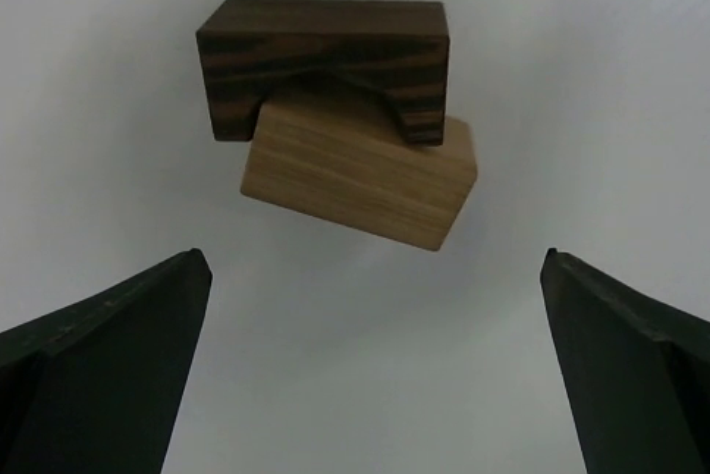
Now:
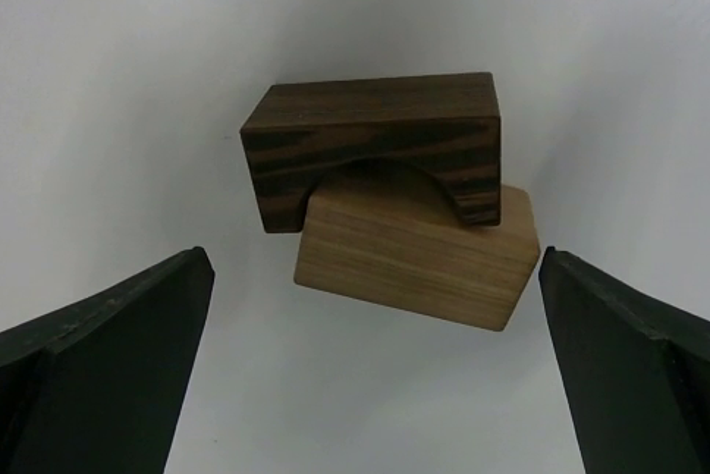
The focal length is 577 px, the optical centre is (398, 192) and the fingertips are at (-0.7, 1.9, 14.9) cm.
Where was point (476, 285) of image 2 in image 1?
[416, 204]
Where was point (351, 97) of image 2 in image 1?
[306, 13]
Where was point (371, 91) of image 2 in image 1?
[326, 9]
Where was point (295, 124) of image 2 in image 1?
[250, 30]
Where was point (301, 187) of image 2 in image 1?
[253, 95]
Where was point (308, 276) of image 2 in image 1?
[255, 187]
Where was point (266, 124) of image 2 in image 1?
[221, 28]
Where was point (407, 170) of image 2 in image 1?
[357, 88]
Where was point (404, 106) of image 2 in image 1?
[358, 23]
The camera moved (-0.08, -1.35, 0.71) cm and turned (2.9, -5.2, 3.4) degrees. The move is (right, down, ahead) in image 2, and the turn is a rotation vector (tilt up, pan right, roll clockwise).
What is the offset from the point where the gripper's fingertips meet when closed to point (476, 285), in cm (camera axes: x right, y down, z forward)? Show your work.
Match in image 1: (416, 204)
Lens distortion: small
Without the rotation = (416, 204) rotated by (-2.9, 5.2, -3.4) degrees = (470, 231)
Disparity in y = 231 - 285 = -54 px
Pixels from centre = 231 - 192 = 39 px
Depth = (focal length * move down - pixels from centre * move ahead) / disparity = (577 * (-1.35) - 39 * 0.71) / (-54) = (-778.95 - 27.69) / (-54) = -806.64 / (-54) = 14.9 cm
Right of the camera = (x - centre x) * depth / focal length = (476 - 398) * 14.9 / 577 = 2.0 cm
Down from the camera = (y - centre y) * depth / focal length = (285 - 192) * 14.9 / 577 = 2.4 cm
From the fingertips = (right, down, depth) - fingertips = (2.0, 2.4, 14.9) - (-0.7, 1.9, 14.9) = (2.7, 0.5, 0.0) cm
Between the fingers? maybe
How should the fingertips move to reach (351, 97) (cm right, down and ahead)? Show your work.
Match in image 1: (306, 13)
Lens distortion: small
Without the rotation = (306, 13) rotated by (-2.9, 5.2, -3.4) degrees = (351, 50)
Disparity in y = 50 - 97 = -47 px
Pixels from centre = 50 - 192 = -142 px
Depth = (focal length * move down - pixels from centre * move ahead) / disparity = (577 * (-1.35) - (-142) * 0.71) / (-47) = (-778.95 - (-100.82)) / (-47) = -678.13 / (-47) = 14.4 cm
Right of the camera = (x - centre x) * depth / focal length = (351 - 398) * 14.4 / 577 = -1.2 cm
Down from the camera = (y - centre y) * depth / focal length = (97 - 192) * 14.4 / 577 = -2.4 cm
From the fingertips = (right, down, depth) - fingertips = (-1.2, -2.4, 14.4) - (-0.7, 1.9, 14.9) = (-0.5, -4.3, -0.5) cm
Between the fingers? no
